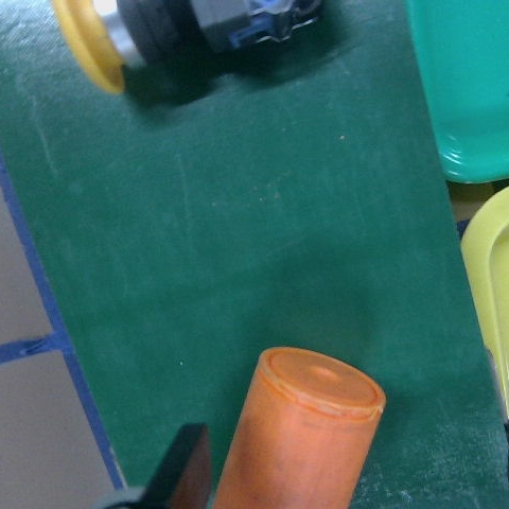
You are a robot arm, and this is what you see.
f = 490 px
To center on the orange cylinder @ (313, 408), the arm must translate left.
